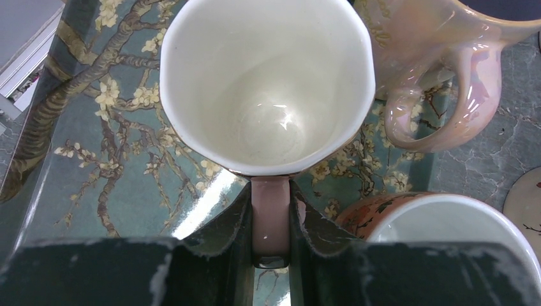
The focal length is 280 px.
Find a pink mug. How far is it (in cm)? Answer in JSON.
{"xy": [268, 83], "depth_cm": 15.2}
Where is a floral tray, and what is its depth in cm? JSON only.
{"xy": [96, 159], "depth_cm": 21.5}
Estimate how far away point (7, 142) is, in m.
0.220
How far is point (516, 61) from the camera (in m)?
0.234
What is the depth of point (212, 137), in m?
0.125
